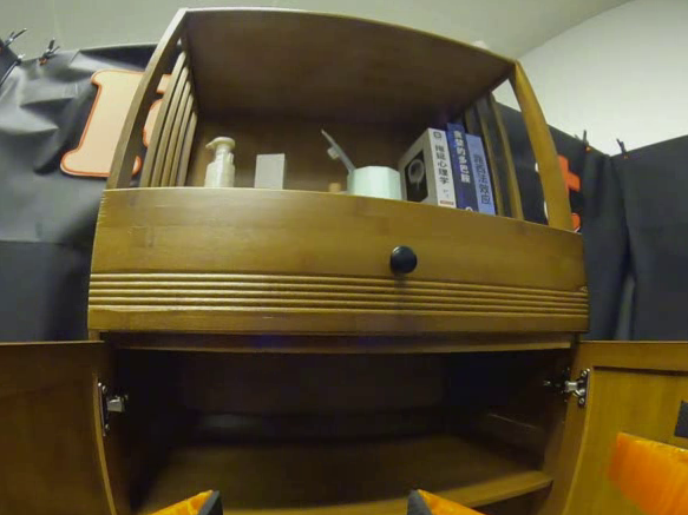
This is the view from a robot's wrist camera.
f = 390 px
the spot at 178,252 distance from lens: 30 cm
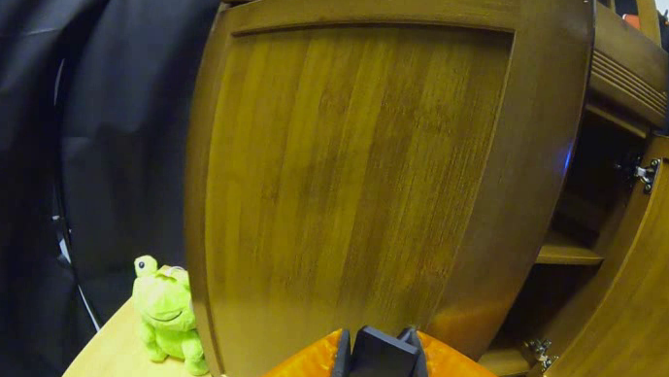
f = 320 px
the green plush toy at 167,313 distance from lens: 40 cm
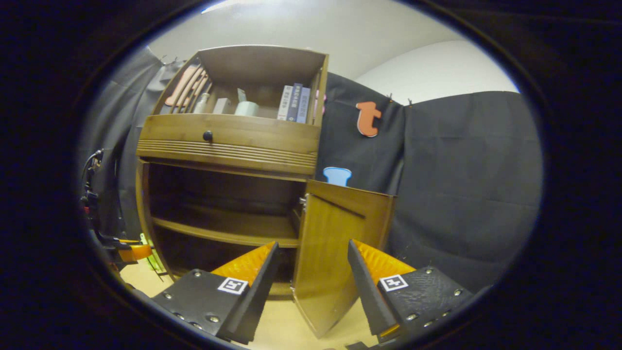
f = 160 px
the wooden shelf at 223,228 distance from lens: 43 cm
